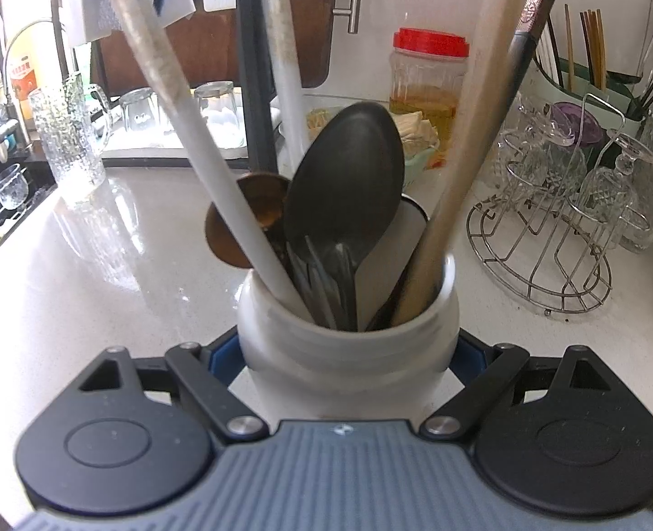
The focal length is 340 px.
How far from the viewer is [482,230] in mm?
302

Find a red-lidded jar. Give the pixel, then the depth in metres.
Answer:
[428, 80], 0.331 metres

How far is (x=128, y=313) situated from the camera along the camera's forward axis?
23.8cm

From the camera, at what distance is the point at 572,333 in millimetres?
223

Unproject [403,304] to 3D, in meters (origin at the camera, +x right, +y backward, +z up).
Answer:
(0.022, -0.095, -0.011)

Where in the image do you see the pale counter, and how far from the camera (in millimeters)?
(113,285), 259 millimeters

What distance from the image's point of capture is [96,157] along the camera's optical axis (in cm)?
36.4

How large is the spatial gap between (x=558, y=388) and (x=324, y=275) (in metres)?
0.068

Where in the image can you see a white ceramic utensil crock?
(347, 330)

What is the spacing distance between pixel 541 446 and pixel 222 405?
0.206 ft

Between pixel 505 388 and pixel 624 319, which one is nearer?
pixel 505 388

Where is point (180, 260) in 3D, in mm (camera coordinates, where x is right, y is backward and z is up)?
(-132, -282, 4)

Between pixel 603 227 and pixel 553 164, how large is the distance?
94 millimetres

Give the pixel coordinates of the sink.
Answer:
(40, 172)

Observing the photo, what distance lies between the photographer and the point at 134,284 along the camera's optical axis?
0.852 feet

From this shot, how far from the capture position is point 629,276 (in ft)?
0.865

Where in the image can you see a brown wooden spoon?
(227, 237)

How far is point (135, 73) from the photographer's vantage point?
0.371 metres

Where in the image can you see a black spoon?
[347, 180]

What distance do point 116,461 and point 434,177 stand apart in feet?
1.328

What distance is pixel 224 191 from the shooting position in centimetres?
7.3

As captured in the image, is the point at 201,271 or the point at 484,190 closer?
the point at 201,271

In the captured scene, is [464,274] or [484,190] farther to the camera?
[484,190]
